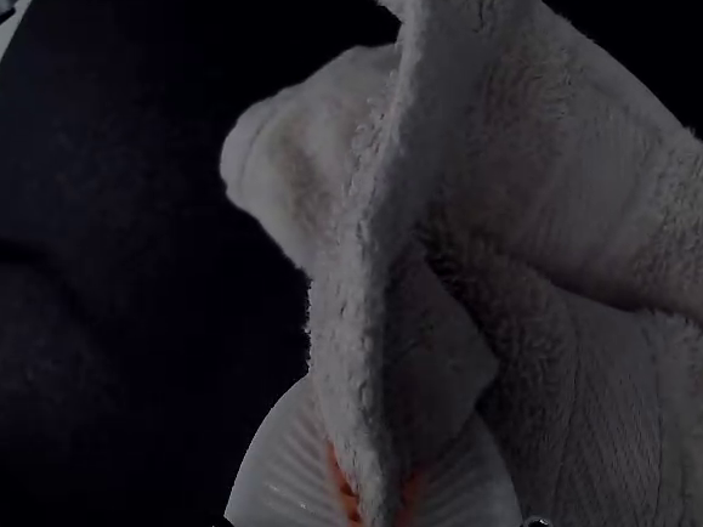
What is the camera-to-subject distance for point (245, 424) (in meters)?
0.27

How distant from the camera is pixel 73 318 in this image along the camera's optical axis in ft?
1.15

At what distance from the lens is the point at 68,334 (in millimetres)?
351

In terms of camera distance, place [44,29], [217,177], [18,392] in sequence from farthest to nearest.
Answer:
[44,29] → [18,392] → [217,177]

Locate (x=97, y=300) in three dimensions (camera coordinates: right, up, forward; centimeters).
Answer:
(-13.7, -2.0, 33.9)

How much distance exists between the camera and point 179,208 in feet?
1.03

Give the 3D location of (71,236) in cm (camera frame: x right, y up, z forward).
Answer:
(-16.7, 1.6, 36.6)

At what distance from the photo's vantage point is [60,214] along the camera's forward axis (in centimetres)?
37.9

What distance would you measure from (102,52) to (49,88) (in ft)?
0.22

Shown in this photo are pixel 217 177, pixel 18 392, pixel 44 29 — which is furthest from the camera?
pixel 44 29

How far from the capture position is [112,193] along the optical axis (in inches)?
13.78

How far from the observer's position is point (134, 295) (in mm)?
321

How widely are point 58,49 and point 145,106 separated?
6.07 inches

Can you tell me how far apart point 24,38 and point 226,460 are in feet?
1.37

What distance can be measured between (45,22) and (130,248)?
27.2 centimetres

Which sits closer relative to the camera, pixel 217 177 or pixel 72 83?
pixel 217 177

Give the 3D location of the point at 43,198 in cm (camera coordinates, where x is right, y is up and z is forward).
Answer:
(-20.3, 4.3, 39.6)

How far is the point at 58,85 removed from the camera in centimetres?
41.9

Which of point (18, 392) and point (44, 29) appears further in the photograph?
point (44, 29)

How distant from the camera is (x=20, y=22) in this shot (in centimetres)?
49.7

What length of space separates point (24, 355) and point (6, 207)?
0.392ft

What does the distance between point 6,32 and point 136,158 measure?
31.2 cm
